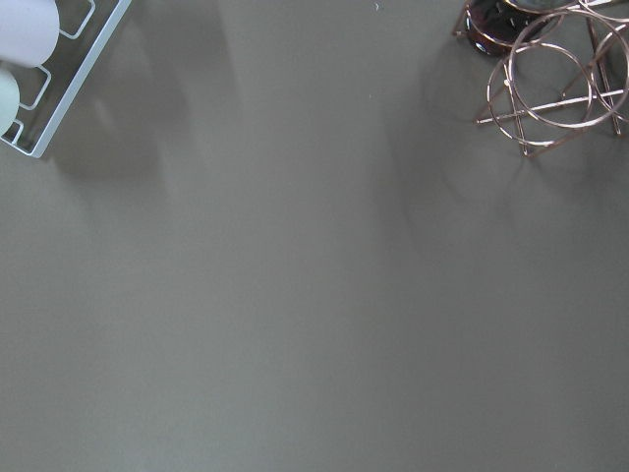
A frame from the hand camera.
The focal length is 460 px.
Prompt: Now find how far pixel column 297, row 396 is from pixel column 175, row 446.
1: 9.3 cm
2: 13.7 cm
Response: 2

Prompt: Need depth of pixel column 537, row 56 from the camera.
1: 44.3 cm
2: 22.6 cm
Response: 1

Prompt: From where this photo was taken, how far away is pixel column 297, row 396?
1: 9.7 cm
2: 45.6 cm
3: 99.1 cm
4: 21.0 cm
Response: 2

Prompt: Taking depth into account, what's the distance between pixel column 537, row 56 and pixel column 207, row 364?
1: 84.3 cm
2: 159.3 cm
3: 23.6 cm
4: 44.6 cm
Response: 4

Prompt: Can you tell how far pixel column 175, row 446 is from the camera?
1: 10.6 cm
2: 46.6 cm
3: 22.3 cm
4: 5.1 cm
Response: 2

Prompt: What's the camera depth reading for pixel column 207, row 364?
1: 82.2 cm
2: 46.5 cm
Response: 2

